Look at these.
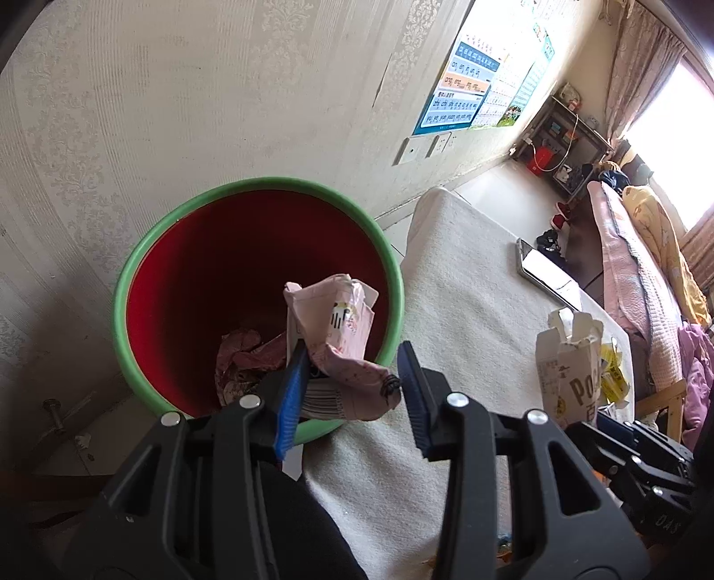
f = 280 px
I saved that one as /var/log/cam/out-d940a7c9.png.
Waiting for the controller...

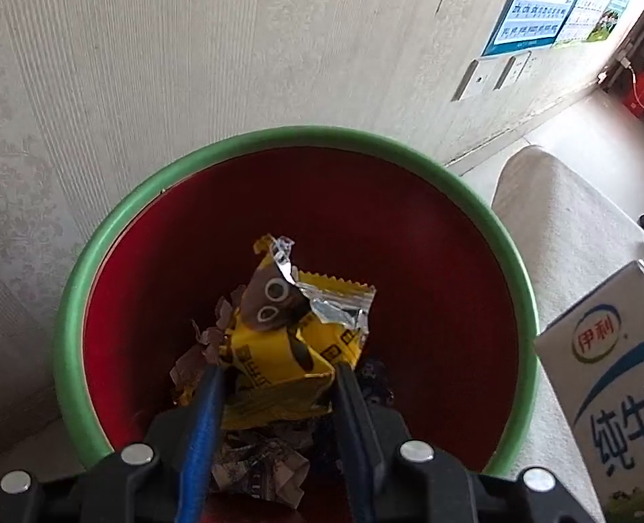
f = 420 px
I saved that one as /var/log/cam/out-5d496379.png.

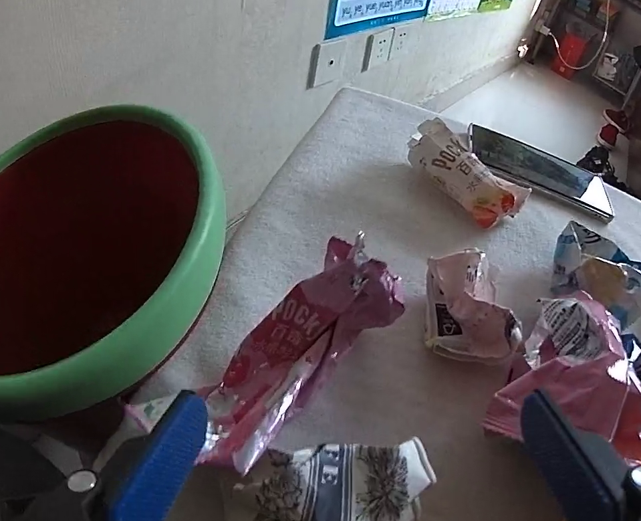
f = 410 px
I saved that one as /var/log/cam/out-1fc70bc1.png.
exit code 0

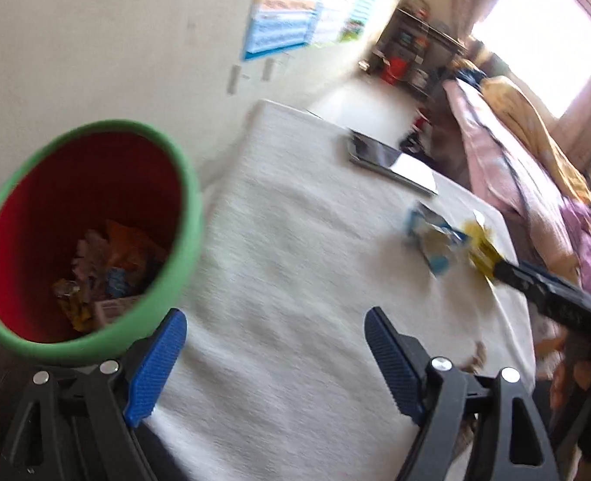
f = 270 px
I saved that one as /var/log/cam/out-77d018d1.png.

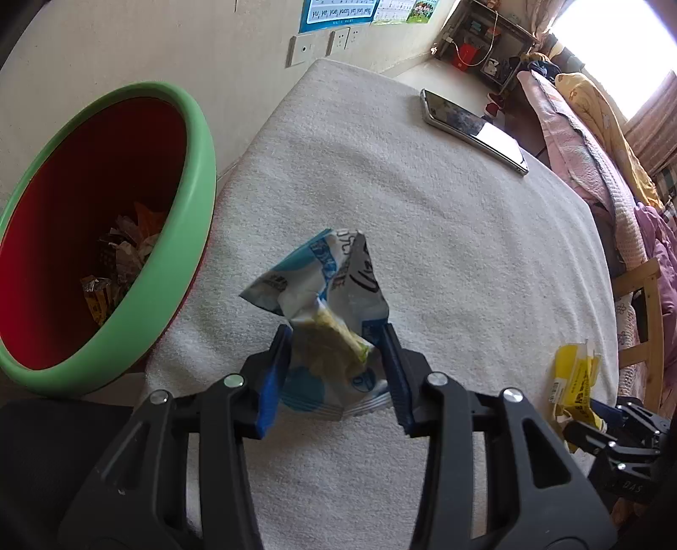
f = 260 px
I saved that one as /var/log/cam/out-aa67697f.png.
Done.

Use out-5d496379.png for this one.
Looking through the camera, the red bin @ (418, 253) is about 28 centimetres away.
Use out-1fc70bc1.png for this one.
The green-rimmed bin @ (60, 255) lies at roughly 35 centimetres from the camera.
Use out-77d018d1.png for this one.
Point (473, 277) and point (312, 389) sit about 28 centimetres from each other.
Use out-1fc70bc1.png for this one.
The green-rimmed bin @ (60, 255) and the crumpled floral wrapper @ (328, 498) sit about 35 centimetres from each other.
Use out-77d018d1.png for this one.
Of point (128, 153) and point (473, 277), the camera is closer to point (128, 153).
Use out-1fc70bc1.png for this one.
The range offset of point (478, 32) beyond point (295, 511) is 109 centimetres.
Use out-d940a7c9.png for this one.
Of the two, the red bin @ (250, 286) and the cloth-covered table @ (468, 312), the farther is the red bin.
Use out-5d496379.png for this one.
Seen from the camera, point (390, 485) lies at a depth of 7 centimetres.
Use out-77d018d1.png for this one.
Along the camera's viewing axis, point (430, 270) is 30 centimetres out.
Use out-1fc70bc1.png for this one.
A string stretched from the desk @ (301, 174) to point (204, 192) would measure 9 centimetres.
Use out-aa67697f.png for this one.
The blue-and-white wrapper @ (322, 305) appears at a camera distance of 9 centimetres.
